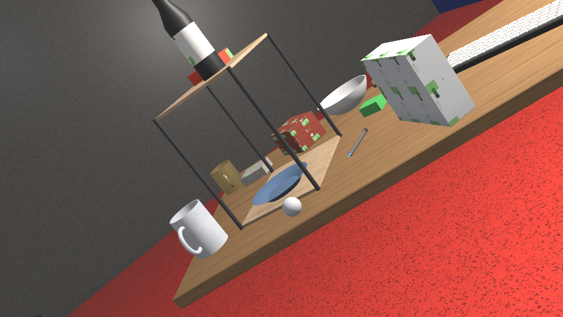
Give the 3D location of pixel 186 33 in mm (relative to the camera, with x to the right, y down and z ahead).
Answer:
(-201, -264, 1159)

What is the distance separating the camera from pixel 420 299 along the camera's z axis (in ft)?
5.670

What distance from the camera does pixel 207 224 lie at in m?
1.249

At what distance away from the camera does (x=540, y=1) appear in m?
1.292

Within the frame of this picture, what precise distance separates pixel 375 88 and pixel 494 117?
2.092ft

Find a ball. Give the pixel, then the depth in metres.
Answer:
[291,206], 1.101 metres

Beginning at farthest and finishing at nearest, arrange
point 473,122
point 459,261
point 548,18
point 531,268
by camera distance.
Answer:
point 459,261 > point 531,268 > point 548,18 > point 473,122

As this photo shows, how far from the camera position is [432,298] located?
1696mm

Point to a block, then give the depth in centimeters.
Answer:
(372, 105), 137.1 centimeters

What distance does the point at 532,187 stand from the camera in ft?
6.091

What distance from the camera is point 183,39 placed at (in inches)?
45.78

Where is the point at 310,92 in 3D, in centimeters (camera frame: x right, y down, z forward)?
(7.2, -16.3, 135.9)

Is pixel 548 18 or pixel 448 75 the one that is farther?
pixel 548 18

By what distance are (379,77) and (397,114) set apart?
0.345ft

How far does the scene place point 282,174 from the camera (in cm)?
136.0

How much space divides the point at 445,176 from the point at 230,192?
43.20 inches

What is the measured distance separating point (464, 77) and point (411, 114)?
6.37 inches

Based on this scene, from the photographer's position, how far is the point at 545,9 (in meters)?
1.165

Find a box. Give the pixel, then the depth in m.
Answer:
(255, 172), 1.547 m

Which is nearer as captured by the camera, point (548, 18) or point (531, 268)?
point (548, 18)

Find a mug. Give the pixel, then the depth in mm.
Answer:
[227,177], 1571 mm
